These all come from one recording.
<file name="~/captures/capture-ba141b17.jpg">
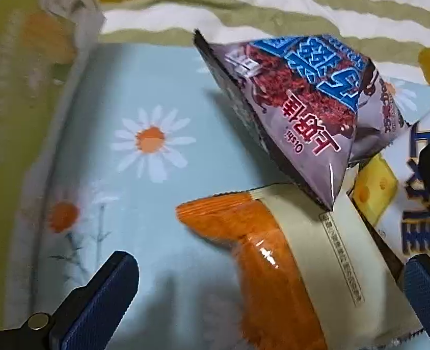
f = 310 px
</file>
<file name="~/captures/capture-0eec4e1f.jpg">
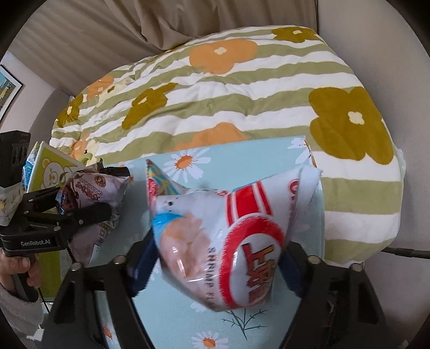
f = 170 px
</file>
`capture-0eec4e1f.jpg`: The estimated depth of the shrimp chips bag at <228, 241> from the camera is seventy millimetres.
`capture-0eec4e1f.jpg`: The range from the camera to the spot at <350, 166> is two hundred seventy-four millimetres.
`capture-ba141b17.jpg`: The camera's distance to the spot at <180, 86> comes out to two hundred eighteen millimetres.
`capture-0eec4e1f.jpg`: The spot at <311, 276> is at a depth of fifty-nine millimetres.
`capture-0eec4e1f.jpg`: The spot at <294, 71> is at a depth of three hundred ninety-two millimetres.
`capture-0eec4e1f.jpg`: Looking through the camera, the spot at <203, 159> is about one hundred ninety millimetres away.
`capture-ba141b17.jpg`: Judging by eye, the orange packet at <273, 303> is one hundred nineteen millimetres from the camera.
